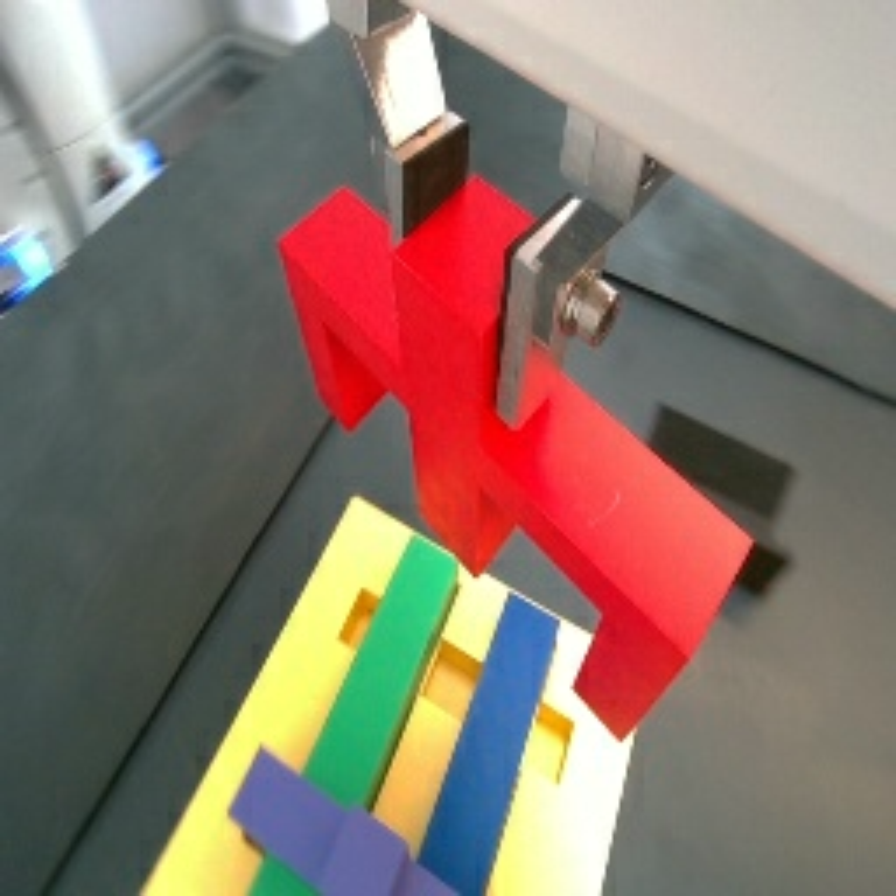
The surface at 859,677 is 0.00 metres above the table.
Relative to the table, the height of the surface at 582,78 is 0.37 metres.
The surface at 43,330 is 0.15 metres above the table.
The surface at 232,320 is 0.09 metres above the table.
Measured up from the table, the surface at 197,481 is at 0.05 metres.
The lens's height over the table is 0.41 metres.
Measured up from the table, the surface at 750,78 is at 0.38 metres.
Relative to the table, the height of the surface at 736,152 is 0.38 metres.
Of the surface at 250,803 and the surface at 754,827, the surface at 250,803 is higher.
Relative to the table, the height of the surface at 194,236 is 0.13 metres.
